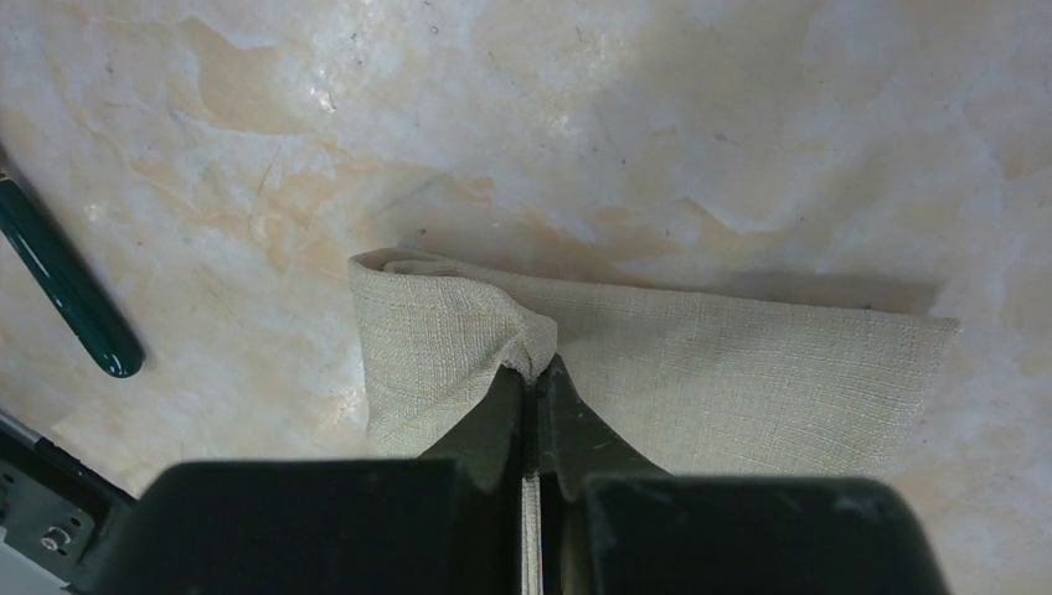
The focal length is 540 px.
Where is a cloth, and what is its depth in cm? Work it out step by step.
Position in the image: (739, 384)
Opposite edges: (363, 348), (914, 419)
Size in the image = sqrt((914 - 363)^2 + (419 - 348)^2) = 556 px
True size ≈ 16.0 cm
Depth = focal length * true size / size in the image = 540 * 16.0 / 556 = 15.5 cm
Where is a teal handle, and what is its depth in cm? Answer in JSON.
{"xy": [52, 260], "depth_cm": 19.9}
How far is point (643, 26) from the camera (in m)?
0.127
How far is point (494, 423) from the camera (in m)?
0.094
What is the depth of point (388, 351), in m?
0.158
